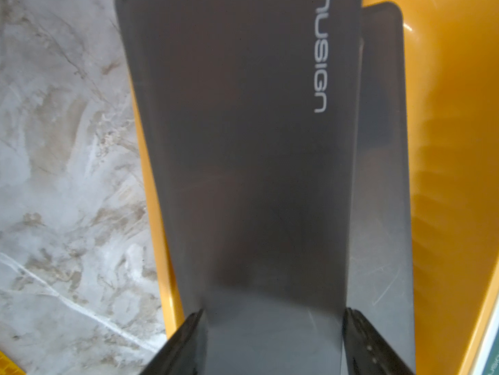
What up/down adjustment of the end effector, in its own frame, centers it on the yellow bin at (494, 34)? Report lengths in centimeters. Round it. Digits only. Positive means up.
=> 10
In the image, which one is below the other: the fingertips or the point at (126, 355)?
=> the point at (126, 355)
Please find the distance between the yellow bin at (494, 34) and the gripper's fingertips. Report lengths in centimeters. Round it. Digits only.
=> 15
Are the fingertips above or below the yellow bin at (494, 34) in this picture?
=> below
